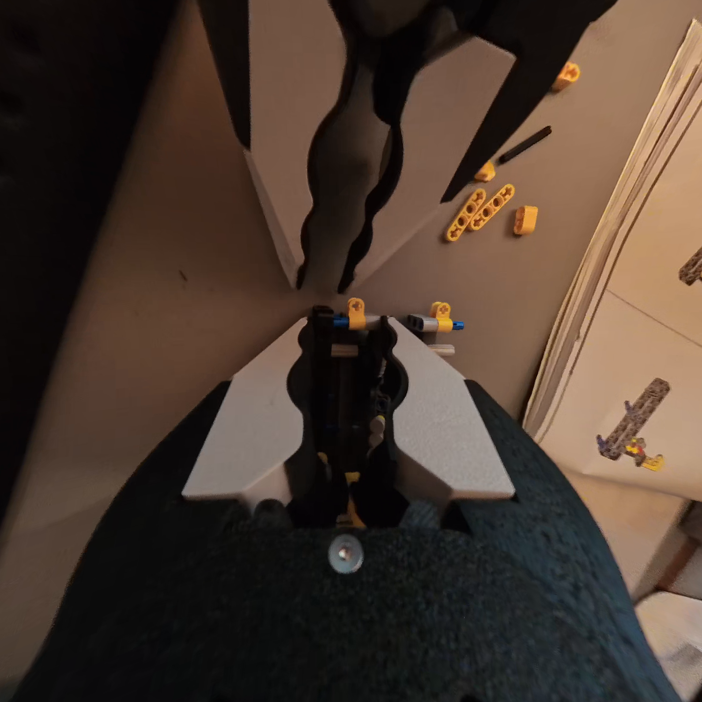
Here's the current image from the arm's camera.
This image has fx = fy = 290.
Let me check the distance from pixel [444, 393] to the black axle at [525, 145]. Roughly 0.158 meters.
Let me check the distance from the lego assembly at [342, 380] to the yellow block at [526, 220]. Roughly 0.137 meters.
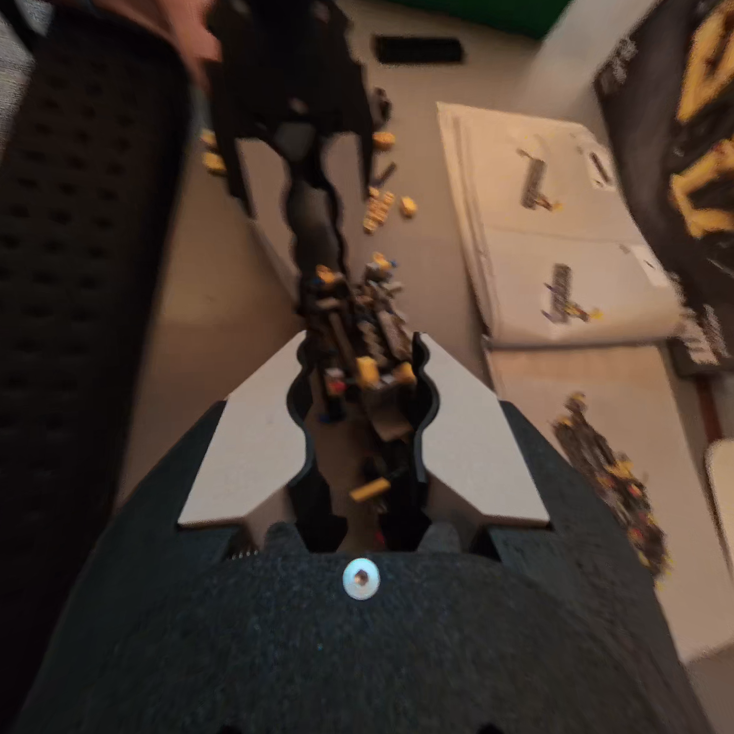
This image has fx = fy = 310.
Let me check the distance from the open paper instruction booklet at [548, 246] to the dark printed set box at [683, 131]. Roughly 0.170 meters.
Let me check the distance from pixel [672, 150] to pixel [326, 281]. Roughly 0.378 meters.
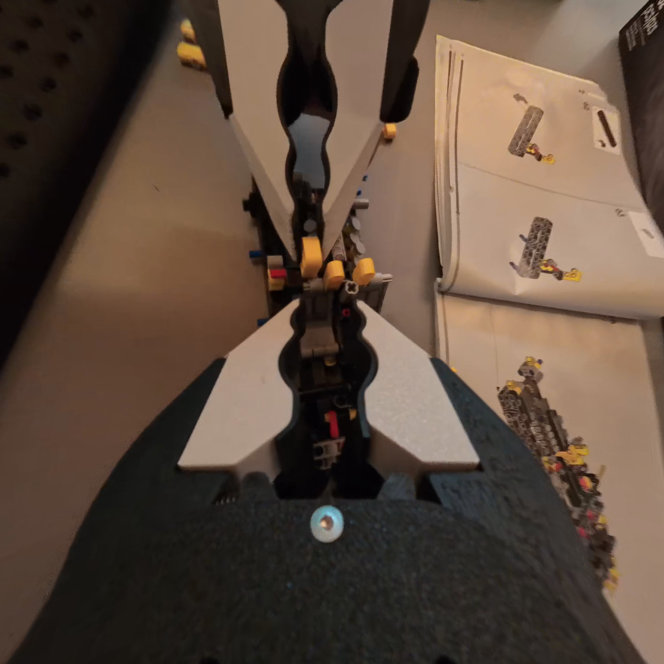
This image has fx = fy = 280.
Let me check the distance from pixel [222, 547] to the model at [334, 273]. Roughly 0.112 meters.
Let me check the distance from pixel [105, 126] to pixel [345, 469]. Roughly 0.269 meters.
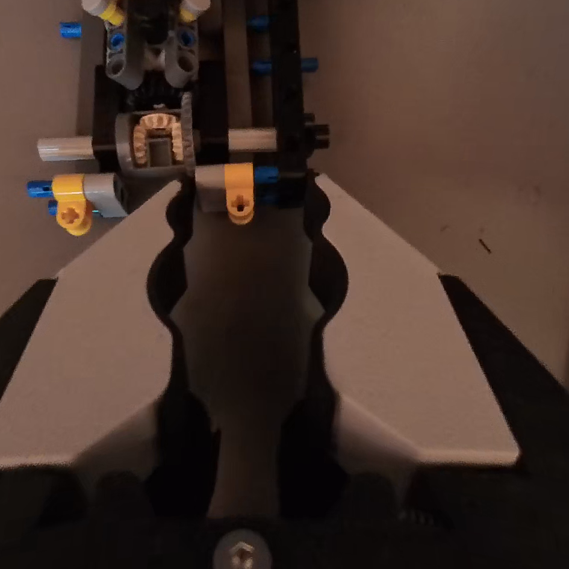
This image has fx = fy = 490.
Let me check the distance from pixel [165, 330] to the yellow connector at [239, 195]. Roughly 0.059 meters.
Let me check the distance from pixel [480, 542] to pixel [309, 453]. Roughly 0.088 meters.
